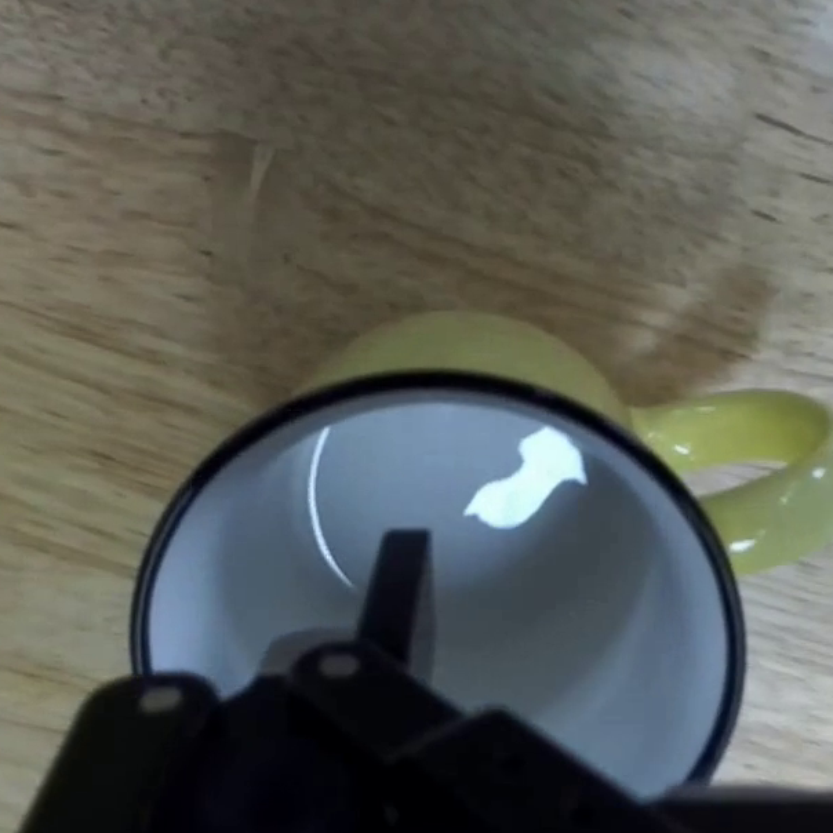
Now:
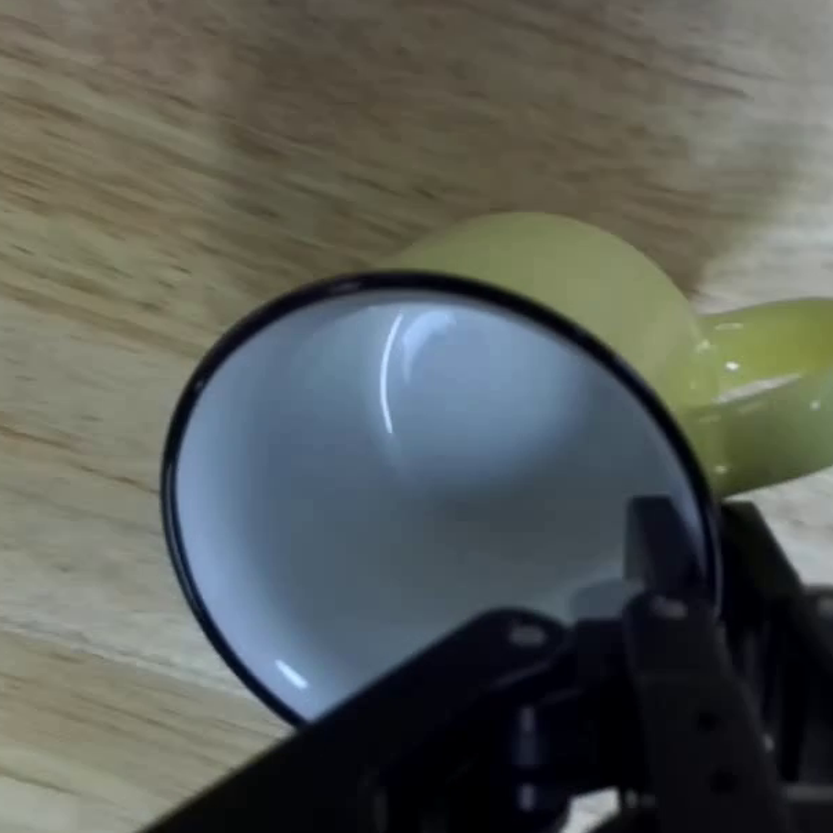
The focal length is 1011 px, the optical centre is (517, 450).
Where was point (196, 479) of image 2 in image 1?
hidden
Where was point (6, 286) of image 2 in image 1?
[115, 564]
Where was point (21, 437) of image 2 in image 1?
hidden
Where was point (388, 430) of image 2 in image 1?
hidden
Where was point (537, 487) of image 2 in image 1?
hidden
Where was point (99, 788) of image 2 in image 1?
out of view
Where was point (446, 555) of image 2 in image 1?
out of view
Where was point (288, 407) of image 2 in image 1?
hidden
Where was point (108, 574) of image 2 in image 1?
out of view
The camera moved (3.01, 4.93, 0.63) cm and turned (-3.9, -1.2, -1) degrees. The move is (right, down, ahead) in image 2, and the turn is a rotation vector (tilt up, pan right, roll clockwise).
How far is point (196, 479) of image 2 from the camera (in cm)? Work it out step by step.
Match in image 1: hidden, so can't triangulate
Estimated depth ≈ 17.9 cm
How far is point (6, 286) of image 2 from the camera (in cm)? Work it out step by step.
Match in image 1: (115, 564)
Lens distortion: small
Without the rotation = (115, 564) rotated by (3.9, 1.2, 1) degrees = (140, 487)
Parallax in y = 487 - 286 = 201 px
Pixels from centre = 487 - 450 = 37 px
Depth = (focal length · move down - pixels from centre · move ahead) / parallax = (1011 · 4.93 - 37 · 0.63) / 201 = (4984.23 - 23.31) / 201 = 4960.92 / 201 = 24.7 cm
